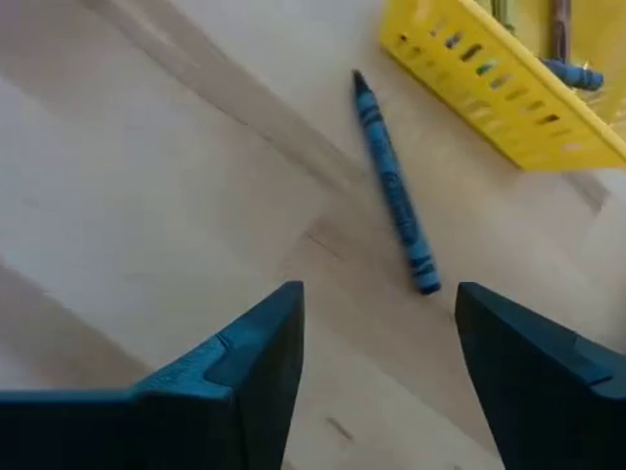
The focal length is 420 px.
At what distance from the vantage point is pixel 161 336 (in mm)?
145

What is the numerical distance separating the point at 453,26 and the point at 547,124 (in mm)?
47

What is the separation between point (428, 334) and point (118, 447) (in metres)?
0.141

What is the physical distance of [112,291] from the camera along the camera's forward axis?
144 millimetres

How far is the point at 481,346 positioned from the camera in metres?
0.089

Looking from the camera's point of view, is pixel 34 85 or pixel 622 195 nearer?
pixel 34 85

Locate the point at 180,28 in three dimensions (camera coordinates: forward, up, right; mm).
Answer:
(161, 76, -48)

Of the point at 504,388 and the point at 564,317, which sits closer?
the point at 504,388

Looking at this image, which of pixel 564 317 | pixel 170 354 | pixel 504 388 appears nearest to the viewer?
pixel 504 388

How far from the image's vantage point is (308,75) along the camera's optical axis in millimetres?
168

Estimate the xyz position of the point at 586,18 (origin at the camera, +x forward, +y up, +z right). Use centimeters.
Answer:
(20.0, 10.8, 13.6)

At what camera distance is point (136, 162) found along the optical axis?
151 mm

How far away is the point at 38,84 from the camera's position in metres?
0.149

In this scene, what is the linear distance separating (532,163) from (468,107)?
0.120ft

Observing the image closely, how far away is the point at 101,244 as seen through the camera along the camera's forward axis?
5.72 inches

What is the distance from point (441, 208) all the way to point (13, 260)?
0.489 ft

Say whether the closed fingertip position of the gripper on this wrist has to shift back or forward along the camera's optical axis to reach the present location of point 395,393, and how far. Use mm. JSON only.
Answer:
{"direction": "forward", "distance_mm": 49}

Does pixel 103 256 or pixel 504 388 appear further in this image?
pixel 103 256

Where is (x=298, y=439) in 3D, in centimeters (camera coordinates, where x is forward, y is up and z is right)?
(14.8, -7.0, -0.5)

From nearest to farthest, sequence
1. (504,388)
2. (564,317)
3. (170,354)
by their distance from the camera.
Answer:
1. (504,388)
2. (170,354)
3. (564,317)

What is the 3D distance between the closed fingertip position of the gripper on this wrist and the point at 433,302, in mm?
63

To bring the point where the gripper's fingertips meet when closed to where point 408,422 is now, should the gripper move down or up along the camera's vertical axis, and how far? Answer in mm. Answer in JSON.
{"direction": "down", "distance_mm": 51}

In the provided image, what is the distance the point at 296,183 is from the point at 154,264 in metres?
0.056

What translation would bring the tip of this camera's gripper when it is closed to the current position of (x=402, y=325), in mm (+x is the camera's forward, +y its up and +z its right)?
(53, -16, 13)

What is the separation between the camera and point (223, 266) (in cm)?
15.2

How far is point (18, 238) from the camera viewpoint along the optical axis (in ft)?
0.463

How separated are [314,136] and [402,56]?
4.9cm
